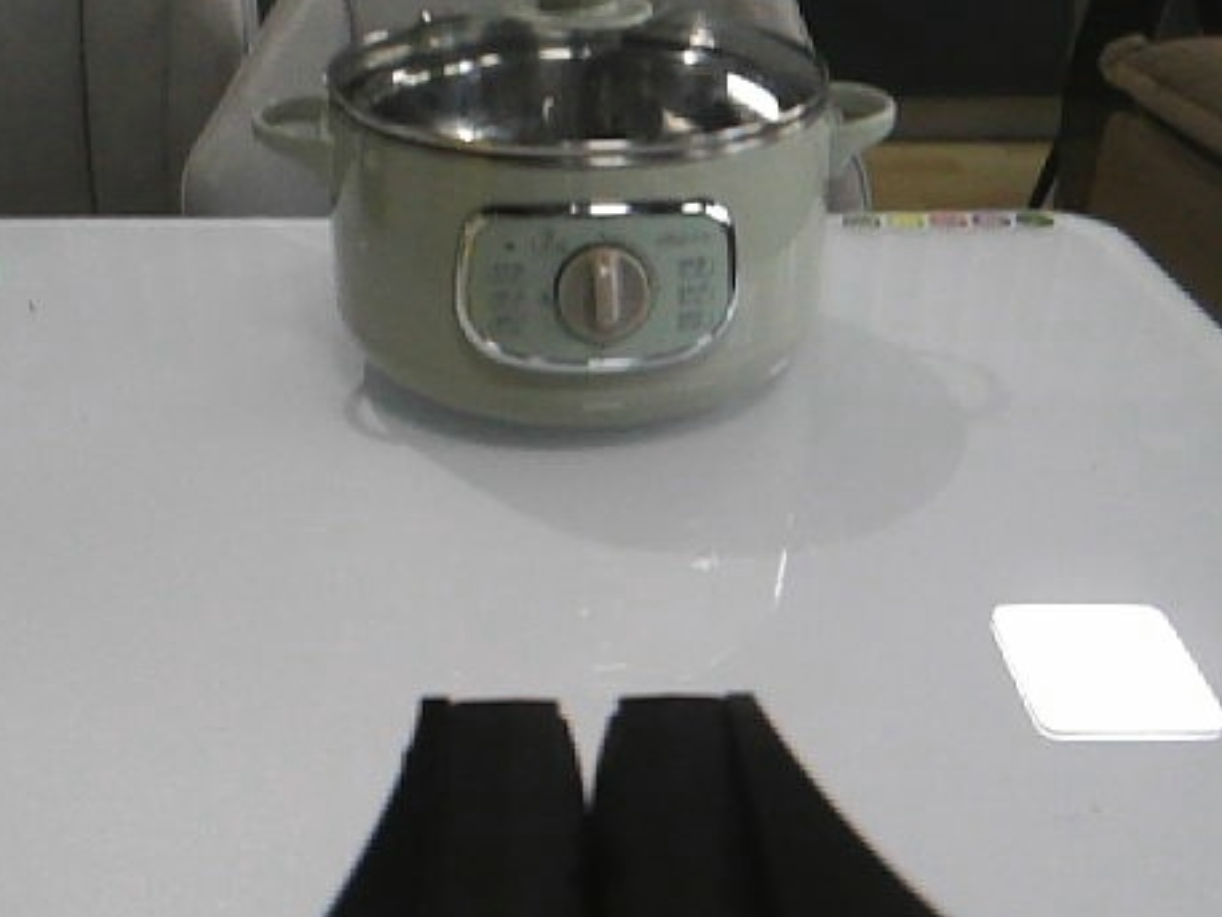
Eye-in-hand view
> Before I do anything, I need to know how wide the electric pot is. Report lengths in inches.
10.1
